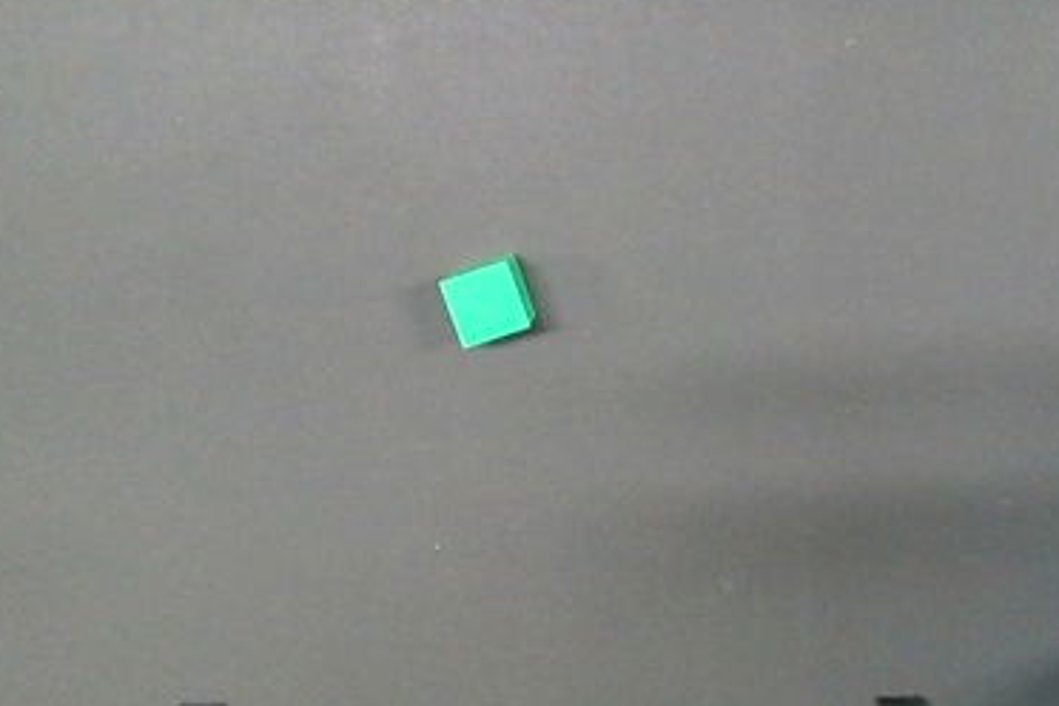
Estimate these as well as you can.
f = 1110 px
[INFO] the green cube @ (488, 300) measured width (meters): 0.041
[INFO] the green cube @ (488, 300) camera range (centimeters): 55.4
